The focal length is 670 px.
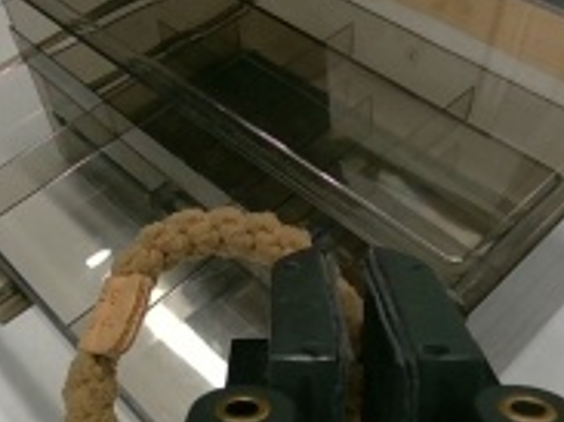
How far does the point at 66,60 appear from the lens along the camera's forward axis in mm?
266

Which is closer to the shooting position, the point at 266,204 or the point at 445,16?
the point at 266,204

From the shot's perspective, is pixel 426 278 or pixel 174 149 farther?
pixel 174 149

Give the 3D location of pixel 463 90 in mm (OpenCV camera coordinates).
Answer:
(79, -52, 295)

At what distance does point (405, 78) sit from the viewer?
1.038 ft

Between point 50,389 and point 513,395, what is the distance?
237 mm

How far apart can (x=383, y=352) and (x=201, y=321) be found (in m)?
0.211

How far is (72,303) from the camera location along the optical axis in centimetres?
29.8

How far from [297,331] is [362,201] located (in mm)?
108

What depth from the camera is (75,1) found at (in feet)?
0.984

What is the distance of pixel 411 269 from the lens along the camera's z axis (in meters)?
0.099

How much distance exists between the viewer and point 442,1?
0.283 meters

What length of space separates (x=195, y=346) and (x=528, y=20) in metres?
0.185

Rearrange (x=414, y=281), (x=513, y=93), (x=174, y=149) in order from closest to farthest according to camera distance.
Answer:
(x=414, y=281) → (x=174, y=149) → (x=513, y=93)

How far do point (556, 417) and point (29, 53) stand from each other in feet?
0.903

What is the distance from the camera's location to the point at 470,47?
11.15 inches

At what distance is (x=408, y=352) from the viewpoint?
76 mm

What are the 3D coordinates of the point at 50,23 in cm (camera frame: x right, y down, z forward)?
(-8.9, -7.2, 26.3)

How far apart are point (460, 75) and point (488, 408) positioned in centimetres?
24.4

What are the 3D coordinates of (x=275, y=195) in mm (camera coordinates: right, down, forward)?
(-2, -4, 207)

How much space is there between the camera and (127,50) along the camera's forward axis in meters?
0.243

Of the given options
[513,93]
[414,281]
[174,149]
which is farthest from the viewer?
[513,93]

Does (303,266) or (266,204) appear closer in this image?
(303,266)
